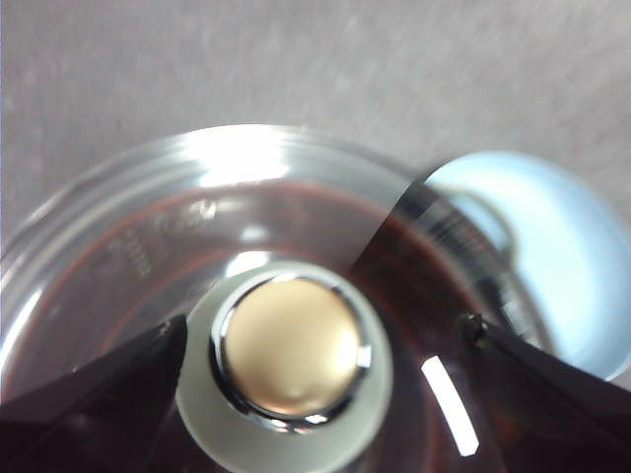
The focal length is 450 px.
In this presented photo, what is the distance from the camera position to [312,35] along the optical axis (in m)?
0.465

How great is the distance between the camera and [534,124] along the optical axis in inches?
18.02

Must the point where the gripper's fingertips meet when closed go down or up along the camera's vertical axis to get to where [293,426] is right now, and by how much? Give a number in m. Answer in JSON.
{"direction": "down", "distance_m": 0.023}

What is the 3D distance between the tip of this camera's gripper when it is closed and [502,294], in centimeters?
11.3

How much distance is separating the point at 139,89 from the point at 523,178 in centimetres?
35.4

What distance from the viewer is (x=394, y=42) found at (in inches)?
18.95

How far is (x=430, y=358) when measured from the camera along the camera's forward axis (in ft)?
0.771

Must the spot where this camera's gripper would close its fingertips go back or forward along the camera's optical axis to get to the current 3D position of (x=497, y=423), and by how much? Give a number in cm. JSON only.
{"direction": "back", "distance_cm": 2.2}

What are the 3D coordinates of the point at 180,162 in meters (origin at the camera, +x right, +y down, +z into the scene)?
(-0.069, -0.036, 0.218)

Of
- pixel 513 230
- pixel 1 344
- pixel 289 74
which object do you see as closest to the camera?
pixel 1 344

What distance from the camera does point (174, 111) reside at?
1.283ft

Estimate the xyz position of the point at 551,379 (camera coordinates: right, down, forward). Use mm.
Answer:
(46, 29, 90)

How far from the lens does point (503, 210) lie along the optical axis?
15.74 inches

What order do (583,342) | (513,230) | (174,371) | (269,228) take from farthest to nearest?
1. (513,230)
2. (583,342)
3. (269,228)
4. (174,371)

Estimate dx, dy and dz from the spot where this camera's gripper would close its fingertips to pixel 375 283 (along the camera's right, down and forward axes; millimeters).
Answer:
(29, -2, 111)

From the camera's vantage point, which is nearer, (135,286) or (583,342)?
(135,286)

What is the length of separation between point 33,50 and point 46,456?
438 millimetres

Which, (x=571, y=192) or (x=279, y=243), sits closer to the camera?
(x=279, y=243)

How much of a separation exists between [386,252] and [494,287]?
56 mm

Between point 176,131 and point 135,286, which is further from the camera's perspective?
point 176,131

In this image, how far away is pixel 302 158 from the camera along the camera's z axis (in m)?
0.238

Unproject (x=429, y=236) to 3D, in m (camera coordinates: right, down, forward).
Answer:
(0.054, -0.001, 0.227)

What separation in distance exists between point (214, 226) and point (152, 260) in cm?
3.5

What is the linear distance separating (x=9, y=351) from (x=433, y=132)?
1.224ft

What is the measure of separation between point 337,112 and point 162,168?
0.243 meters

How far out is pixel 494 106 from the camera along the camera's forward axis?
0.461 m

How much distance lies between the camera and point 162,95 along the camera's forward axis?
0.398 metres
